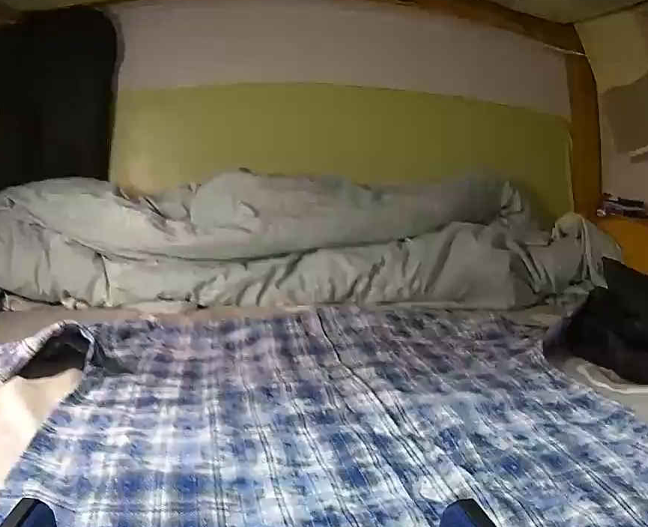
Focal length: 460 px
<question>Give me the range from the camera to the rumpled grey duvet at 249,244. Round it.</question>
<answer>~88 cm</answer>
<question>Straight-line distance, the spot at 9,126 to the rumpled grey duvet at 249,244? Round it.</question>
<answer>~83 cm</answer>
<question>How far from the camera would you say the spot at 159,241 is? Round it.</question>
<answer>~84 cm</answer>
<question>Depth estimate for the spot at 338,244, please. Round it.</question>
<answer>~93 cm</answer>
